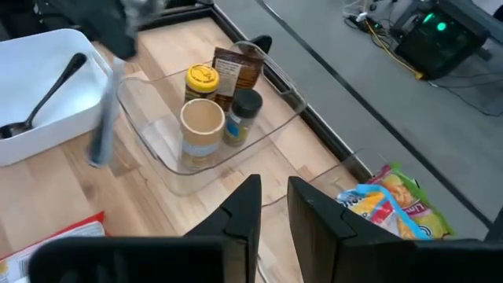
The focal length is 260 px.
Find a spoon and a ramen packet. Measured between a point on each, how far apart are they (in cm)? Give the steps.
Spoon: pixel (71, 70), depth ≈ 40.4 cm
Ramen packet: pixel (409, 196), depth ≈ 35.1 cm
Offset in the image plane ≈ 54.3 cm
Depth offset = 40.4 - 35.1 = 5.3 cm
Total distance = √(offset in the image plane² + depth offset²) = √(54.3² + 5.3²) = 54.6 cm
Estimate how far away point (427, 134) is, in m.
2.034
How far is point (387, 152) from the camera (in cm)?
182.0
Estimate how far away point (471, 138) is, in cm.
215.9
